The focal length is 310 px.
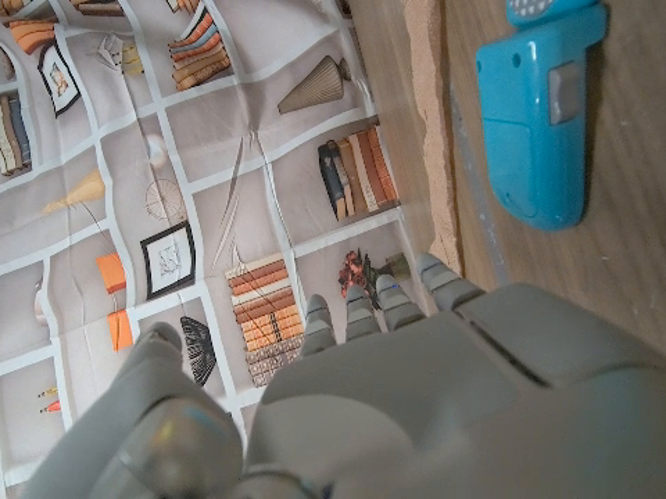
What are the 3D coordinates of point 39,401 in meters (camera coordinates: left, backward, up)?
(0.527, -0.511, -0.251)

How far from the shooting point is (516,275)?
21.8 centimetres

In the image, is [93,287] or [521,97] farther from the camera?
[93,287]

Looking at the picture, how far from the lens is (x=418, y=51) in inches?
11.21

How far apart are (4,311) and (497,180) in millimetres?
807

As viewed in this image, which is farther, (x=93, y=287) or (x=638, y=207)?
(x=93, y=287)

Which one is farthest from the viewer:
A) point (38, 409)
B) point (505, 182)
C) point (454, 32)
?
point (38, 409)

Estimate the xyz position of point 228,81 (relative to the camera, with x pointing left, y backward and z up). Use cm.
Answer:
(19.2, -55.5, 28.1)

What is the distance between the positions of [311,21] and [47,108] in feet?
1.809

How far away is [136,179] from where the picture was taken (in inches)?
20.97

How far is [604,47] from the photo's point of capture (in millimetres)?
123

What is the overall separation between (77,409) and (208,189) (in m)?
0.425

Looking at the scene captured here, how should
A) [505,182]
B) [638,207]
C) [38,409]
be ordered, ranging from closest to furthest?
[638,207] → [505,182] → [38,409]

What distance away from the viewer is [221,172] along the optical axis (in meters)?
0.545

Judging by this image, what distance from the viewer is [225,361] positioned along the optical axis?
0.500 metres

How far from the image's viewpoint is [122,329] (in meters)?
0.516

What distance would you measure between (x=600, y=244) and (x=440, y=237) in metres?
0.202

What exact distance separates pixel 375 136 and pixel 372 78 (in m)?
0.081

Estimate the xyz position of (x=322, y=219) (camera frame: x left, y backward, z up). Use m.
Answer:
(0.019, -0.519, 0.045)

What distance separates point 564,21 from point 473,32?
97 mm

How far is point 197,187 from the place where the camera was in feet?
1.778

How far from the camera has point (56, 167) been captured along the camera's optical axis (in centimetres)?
56.9

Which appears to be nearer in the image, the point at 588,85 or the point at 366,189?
the point at 588,85
